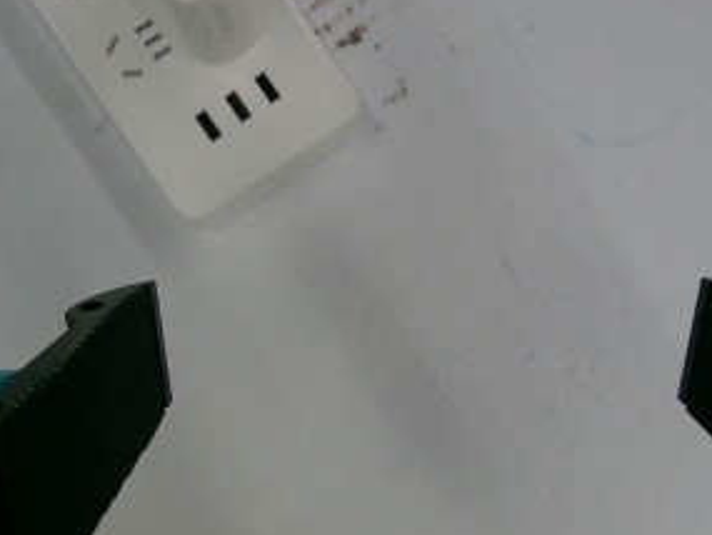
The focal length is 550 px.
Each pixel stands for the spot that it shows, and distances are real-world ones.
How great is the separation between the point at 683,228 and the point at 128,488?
0.919 ft

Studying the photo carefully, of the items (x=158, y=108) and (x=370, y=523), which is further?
(x=370, y=523)

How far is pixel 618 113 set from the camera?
0.257 metres

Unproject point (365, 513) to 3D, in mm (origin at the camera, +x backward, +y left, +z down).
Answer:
(-241, -5, 110)

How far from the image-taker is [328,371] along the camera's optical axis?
0.796ft

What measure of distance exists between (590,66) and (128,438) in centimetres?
25.8

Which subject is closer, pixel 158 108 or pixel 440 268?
pixel 158 108

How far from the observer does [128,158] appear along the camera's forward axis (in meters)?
0.240

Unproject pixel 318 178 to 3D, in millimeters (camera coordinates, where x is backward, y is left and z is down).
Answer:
(-246, 17, -40)

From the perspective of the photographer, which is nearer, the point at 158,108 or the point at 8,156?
the point at 158,108

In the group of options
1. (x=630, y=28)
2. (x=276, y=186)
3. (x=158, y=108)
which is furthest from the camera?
(x=630, y=28)

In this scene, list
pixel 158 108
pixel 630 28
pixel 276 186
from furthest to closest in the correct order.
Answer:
1. pixel 630 28
2. pixel 276 186
3. pixel 158 108

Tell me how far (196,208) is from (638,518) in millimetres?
242

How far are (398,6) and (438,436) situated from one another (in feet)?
0.652

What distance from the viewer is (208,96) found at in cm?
21.5

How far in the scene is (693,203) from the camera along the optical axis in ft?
0.846

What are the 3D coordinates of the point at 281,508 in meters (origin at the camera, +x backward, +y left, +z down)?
(-0.239, 0.033, 0.106)

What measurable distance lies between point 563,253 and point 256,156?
14.6 centimetres

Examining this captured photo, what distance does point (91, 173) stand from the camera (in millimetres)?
239

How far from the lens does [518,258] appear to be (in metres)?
0.251

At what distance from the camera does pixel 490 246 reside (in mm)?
250

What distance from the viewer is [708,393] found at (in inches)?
3.55

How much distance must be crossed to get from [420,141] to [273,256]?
8.5 centimetres
